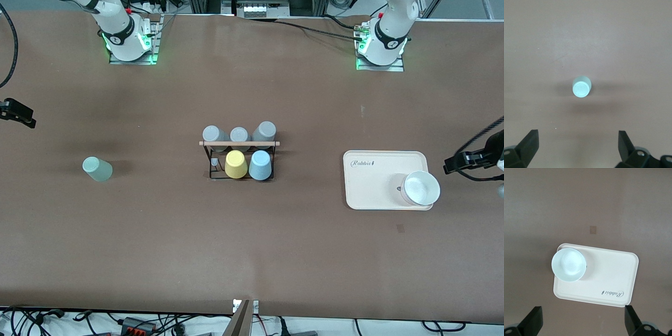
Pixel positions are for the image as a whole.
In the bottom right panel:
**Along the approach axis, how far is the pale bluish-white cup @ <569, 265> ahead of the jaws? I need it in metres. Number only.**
0.356

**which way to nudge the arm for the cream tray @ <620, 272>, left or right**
right

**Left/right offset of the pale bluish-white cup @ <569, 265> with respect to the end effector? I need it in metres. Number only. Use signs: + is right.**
-0.078

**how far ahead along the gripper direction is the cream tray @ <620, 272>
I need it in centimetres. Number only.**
36.9

